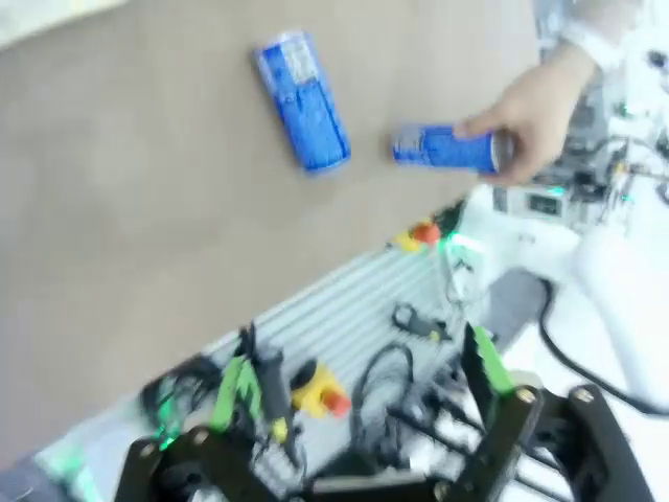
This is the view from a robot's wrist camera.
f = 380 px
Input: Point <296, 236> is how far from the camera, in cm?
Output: roughly 40.8 cm
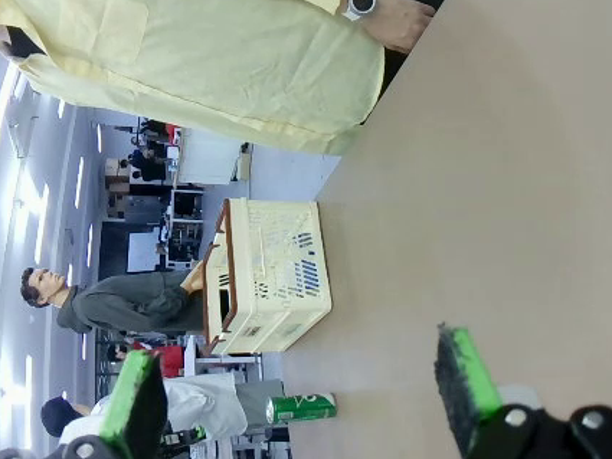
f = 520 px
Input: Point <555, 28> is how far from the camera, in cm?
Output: roughly 47.1 cm
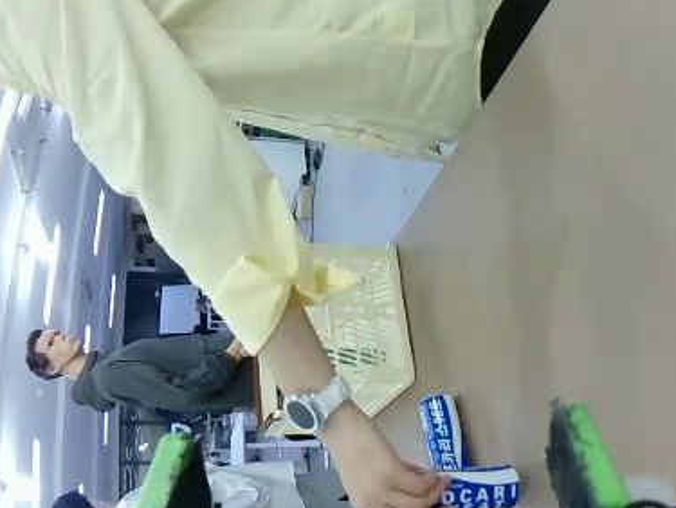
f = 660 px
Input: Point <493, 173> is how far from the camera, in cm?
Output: roughly 81.3 cm
